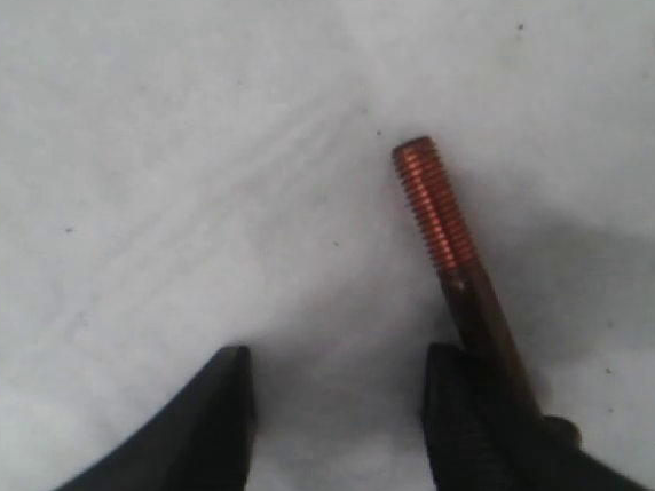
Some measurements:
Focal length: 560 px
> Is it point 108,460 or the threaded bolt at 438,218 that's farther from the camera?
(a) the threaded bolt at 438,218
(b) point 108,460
a
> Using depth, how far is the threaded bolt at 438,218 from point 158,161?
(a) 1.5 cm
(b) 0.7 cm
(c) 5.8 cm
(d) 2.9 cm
c
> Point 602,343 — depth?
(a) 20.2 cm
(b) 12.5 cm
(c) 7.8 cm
b
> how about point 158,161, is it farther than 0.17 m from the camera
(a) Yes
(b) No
b
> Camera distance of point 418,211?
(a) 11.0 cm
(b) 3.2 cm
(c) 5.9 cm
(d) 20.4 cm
a
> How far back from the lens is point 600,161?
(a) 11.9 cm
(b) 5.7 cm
a
